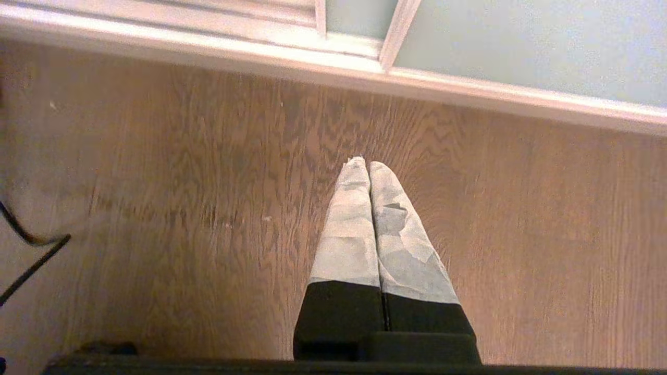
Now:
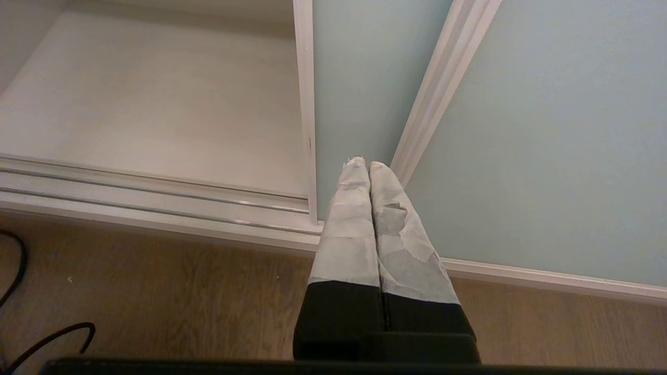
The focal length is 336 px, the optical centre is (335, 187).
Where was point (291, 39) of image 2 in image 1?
out of view
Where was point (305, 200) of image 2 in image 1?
[312, 11]
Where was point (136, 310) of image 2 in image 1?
[132, 137]
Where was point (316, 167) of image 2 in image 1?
out of view
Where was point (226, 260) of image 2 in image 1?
[223, 85]
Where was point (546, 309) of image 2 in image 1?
[567, 143]
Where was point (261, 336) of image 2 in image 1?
[267, 163]
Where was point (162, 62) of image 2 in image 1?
out of view
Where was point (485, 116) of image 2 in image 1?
out of view
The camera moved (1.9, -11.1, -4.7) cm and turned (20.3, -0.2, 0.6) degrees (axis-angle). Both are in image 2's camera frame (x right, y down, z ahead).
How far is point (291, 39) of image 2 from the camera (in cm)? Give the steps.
In image 1: out of view, so can't triangulate
Estimated depth ≈ 85.0 cm
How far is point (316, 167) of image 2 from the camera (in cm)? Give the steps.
In image 1: out of view, so can't triangulate
Estimated depth ≈ 45.6 cm
